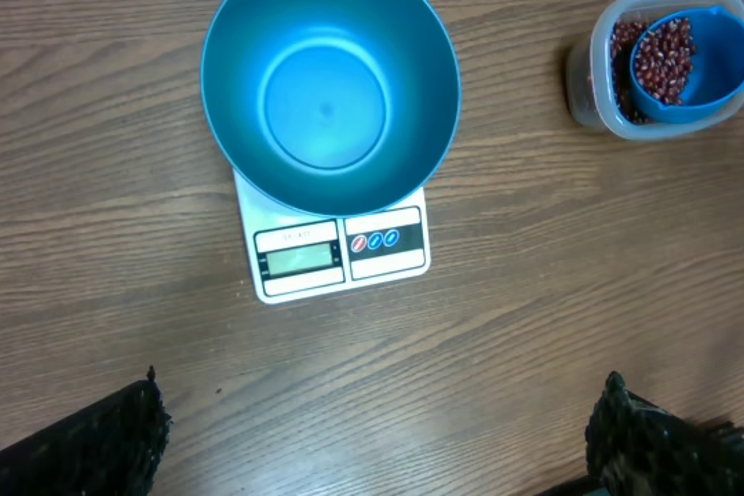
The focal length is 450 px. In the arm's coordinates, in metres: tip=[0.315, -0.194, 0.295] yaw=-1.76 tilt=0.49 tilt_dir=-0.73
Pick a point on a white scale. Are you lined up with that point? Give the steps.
White scale: pixel (318, 255)
Where the gripper would land: (292, 274)
Error right in the picture ≈ 0.021 m
Error up in the picture ≈ 0.016 m
Picture right, in the arm's axes = (cos(yaw), sin(yaw)) = (cos(-1.76), sin(-1.76)) = (-0.188, -0.982)
Picture up, in the arm's axes = (-sin(yaw), cos(yaw)) = (0.982, -0.188)
Move = error right × picture right + error up × picture up = 0.021 × (-0.188, -0.982) + 0.016 × (0.982, -0.188) = (0.012, -0.024) m
Goal = tip + move = (0.315, -0.194) + (0.012, -0.024) = (0.327, -0.218) m
Length of the move = √(0.012² + (-0.024)²) = 0.027 m
Lined up (within 0.02 m)? 0.027 ≥ 0.02, so no
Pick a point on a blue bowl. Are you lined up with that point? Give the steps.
Blue bowl: pixel (331, 75)
Where the gripper would land: (292, 274)
Error right in the picture ≈ 0.027 m
Error up in the picture ≈ 0.157 m
Picture right, in the arm's axes = (cos(yaw), sin(yaw)) = (cos(-1.76), sin(-1.76)) = (-0.188, -0.982)
Picture up, in the arm's axes = (-sin(yaw), cos(yaw)) = (0.982, -0.188)
Move = error right × picture right + error up × picture up = 0.027 × (-0.188, -0.982) + 0.157 × (0.982, -0.188) = (0.149, -0.056) m
Goal = tip + move = (0.315, -0.194) + (0.149, -0.056) = (0.464, -0.250) m
Length of the move = √(0.149² + (-0.056)²) = 0.159 m
Lined up (within 0.02 m)? 0.159 ≥ 0.02, so no
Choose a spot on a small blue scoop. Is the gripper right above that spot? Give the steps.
Small blue scoop: pixel (729, 69)
Where the gripper would land: (292, 274)
Error right in the picture ≈ 0.348 m
Error up in the picture ≈ 0.176 m
Picture right, in the arm's axes = (cos(yaw), sin(yaw)) = (cos(-1.76), sin(-1.76)) = (-0.188, -0.982)
Picture up, in the arm's axes = (-sin(yaw), cos(yaw)) = (0.982, -0.188)
Move = error right × picture right + error up × picture up = 0.348 × (-0.188, -0.982) + 0.176 × (0.982, -0.188) = (0.107, -0.375) m
Goal = tip + move = (0.315, -0.194) + (0.107, -0.375) = (0.422, -0.569) m
Length of the move = √(0.107² + (-0.375)²) = 0.390 m
Lined up (within 0.02 m)? 0.390 ≥ 0.02, so no
